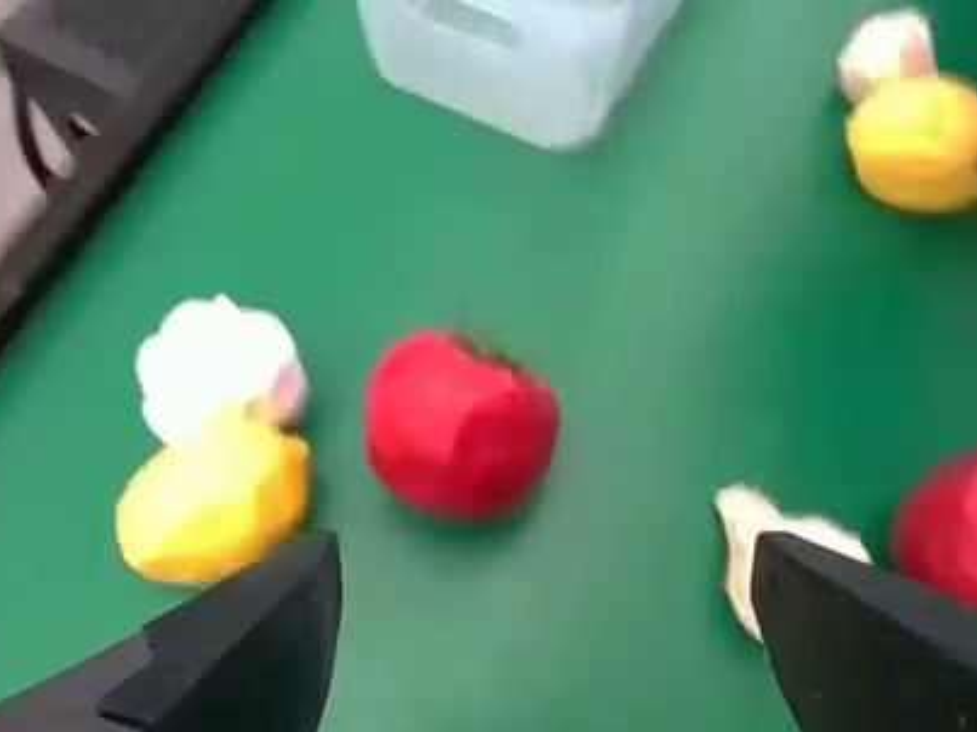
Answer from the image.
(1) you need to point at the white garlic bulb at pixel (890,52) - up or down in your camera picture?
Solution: up
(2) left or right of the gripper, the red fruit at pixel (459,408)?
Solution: left
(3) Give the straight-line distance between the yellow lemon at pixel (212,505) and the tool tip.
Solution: about 0.180 m
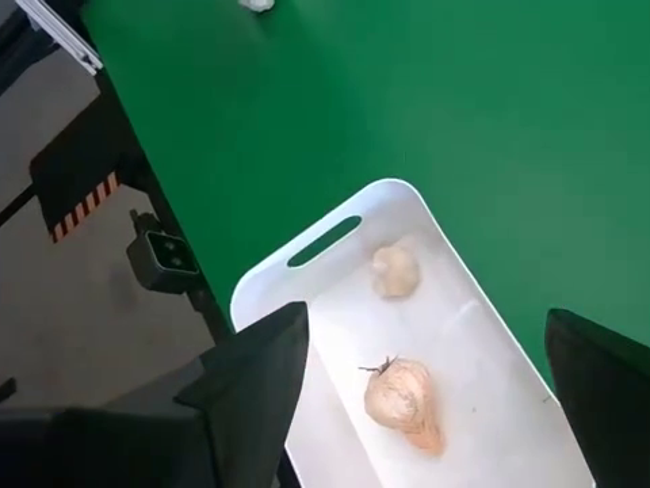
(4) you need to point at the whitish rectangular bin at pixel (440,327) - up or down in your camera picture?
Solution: down
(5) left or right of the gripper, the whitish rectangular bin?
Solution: right
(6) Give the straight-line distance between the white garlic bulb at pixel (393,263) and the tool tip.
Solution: about 0.209 m
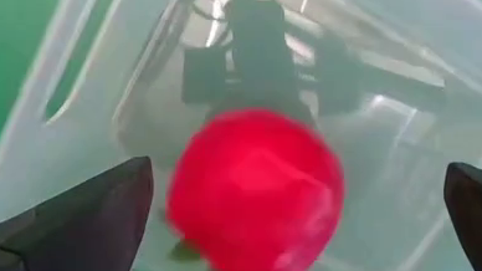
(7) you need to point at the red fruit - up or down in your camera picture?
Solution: down
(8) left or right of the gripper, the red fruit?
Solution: left
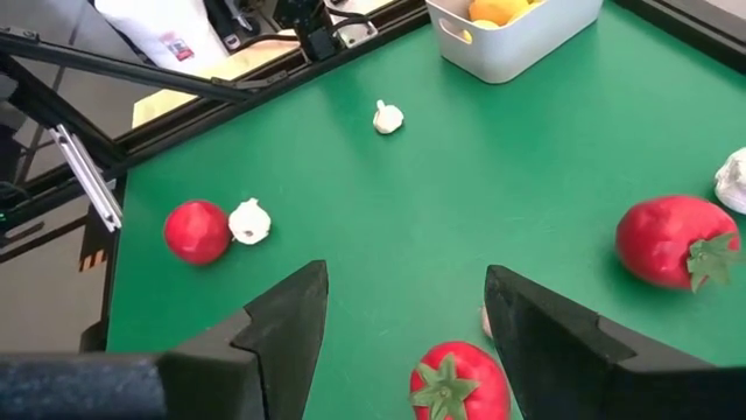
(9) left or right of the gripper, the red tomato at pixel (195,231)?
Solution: left
